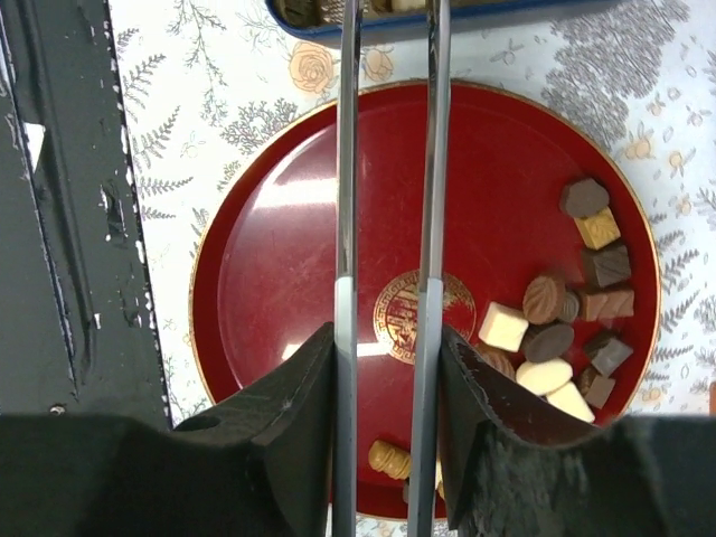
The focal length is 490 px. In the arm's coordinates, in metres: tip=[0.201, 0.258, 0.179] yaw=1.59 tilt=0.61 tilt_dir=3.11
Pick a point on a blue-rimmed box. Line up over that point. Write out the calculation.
Blue-rimmed box: at (321, 33)
Going straight down, the gripper lands at: (381, 232)
Gap right in the picture: about -0.029 m
Gap up in the picture: about 0.109 m
Picture right, in the arm's axes = (cos(yaw), sin(yaw)) = (cos(1.59), sin(1.59)) = (-0.019, 1.000)
Picture up, in the arm's axes = (-sin(yaw), cos(yaw)) = (-1.000, -0.019)
Move = gap right * picture right + gap up * picture up = -0.029 * (-0.019, 1.000) + 0.109 * (-1.000, -0.019) = (-0.108, -0.031) m
Target = tip + move = (0.201, 0.258) + (-0.108, -0.031) = (0.093, 0.227) m
Length of the move = sqrt((-0.108)^2 + (-0.031)^2) = 0.112 m
Lined up before moving (within 0.02 m)? 0.112 >= 0.02, so no
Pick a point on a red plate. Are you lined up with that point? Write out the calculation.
Red plate: at (262, 282)
Going straight down, the gripper lands at: (381, 232)
Gap right in the picture: about -0.080 m
Gap up in the picture: about -0.033 m
Picture right, in the arm's axes = (cos(yaw), sin(yaw)) = (cos(1.59), sin(1.59)) = (-0.019, 1.000)
Picture up, in the arm's axes = (-sin(yaw), cos(yaw)) = (-1.000, -0.019)
Move = gap right * picture right + gap up * picture up = -0.080 * (-0.019, 1.000) + (-0.033) * (-1.000, -0.019) = (0.035, -0.079) m
Target = tip + move = (0.201, 0.258) + (0.035, -0.079) = (0.236, 0.179) m
Length of the move = sqrt(0.035^2 + (-0.079)^2) = 0.086 m
Lined up (within 0.02 m)? 0.086 >= 0.02, so no
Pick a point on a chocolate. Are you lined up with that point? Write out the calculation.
Chocolate: at (585, 198)
Going straight down, the gripper lands at: (381, 232)
Gap right in the picture: about 0.126 m
Gap up in the picture: about 0.023 m
Picture right, in the arm's axes = (cos(yaw), sin(yaw)) = (cos(1.59), sin(1.59)) = (-0.019, 1.000)
Picture up, in the arm's axes = (-sin(yaw), cos(yaw)) = (-1.000, -0.019)
Move = gap right * picture right + gap up * picture up = 0.126 * (-0.019, 1.000) + 0.023 * (-1.000, -0.019) = (-0.025, 0.126) m
Target = tip + move = (0.201, 0.258) + (-0.025, 0.126) = (0.176, 0.384) m
Length of the move = sqrt((-0.025)^2 + 0.126^2) = 0.128 m
Lined up (within 0.02 m)? 0.128 >= 0.02, so no
